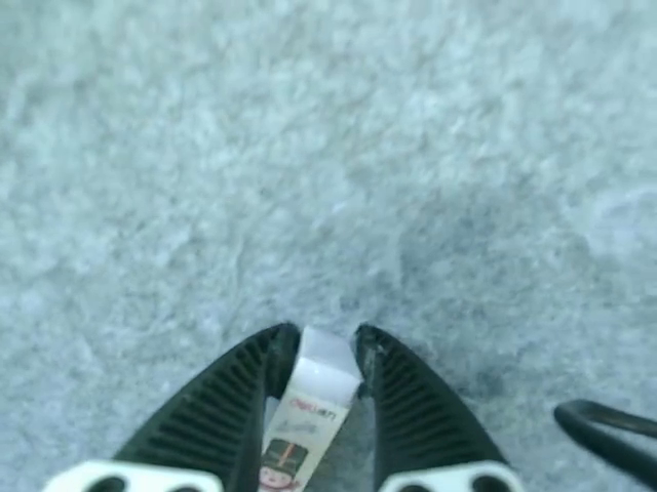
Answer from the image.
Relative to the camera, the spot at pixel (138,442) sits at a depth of 80 millimetres.
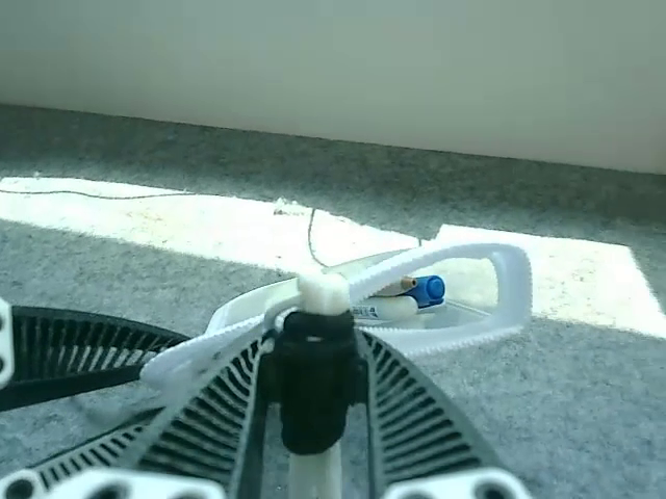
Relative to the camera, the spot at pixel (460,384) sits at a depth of 296 millimetres.
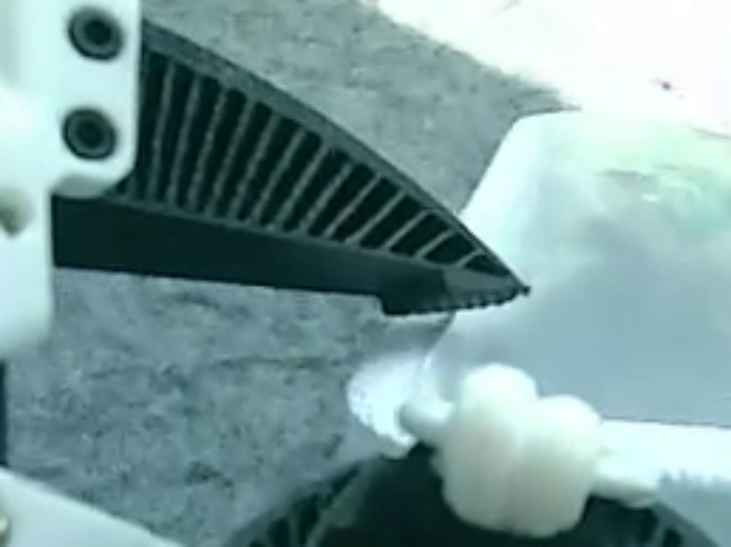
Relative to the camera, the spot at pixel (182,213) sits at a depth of 147 millimetres.
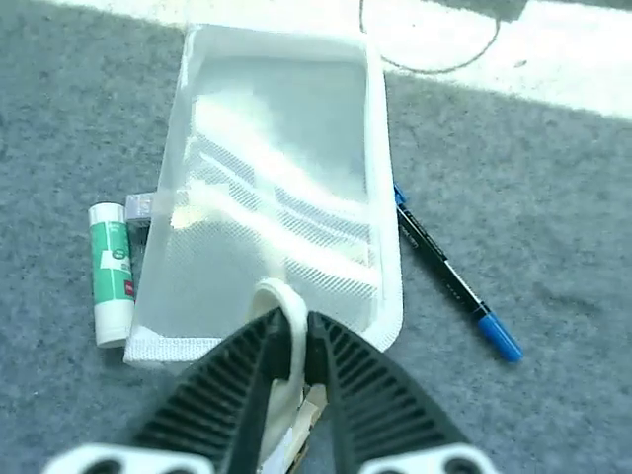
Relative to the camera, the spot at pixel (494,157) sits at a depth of 266 millimetres.
